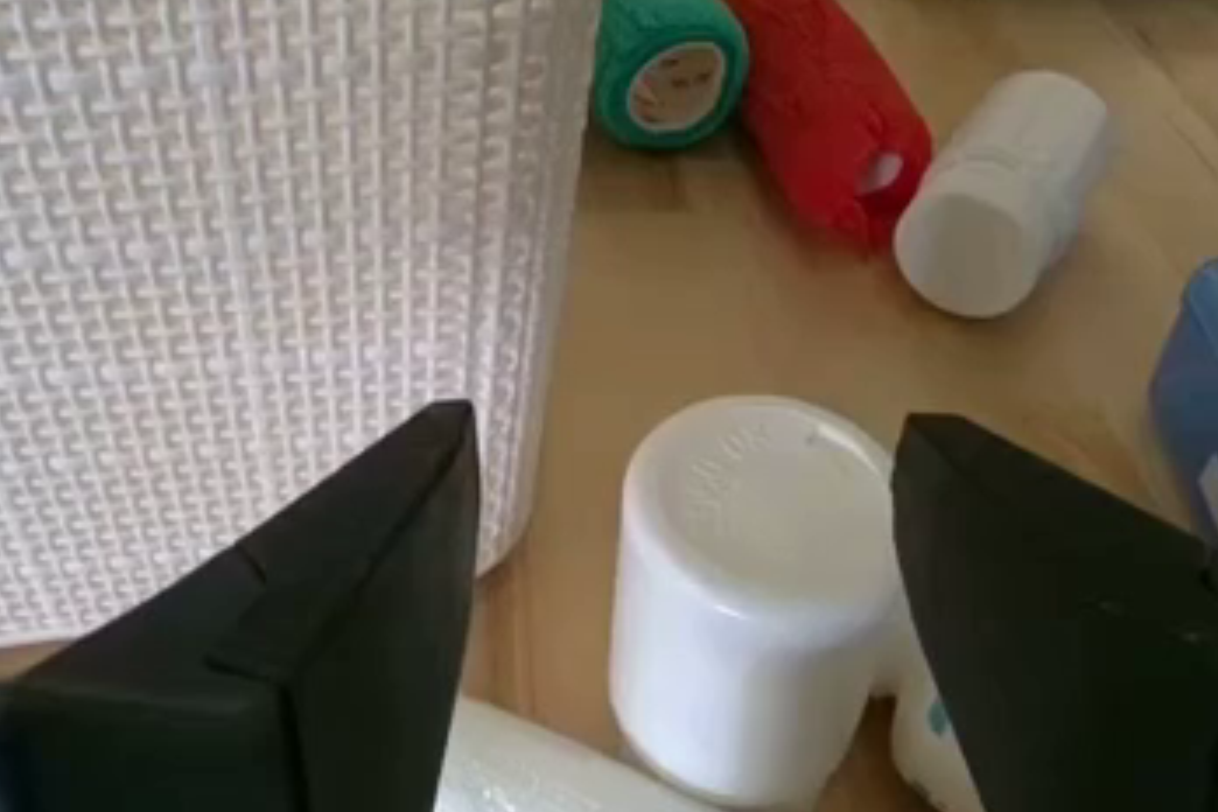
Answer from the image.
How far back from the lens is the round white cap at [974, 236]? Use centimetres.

around 29 cm

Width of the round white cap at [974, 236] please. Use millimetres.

around 35 mm

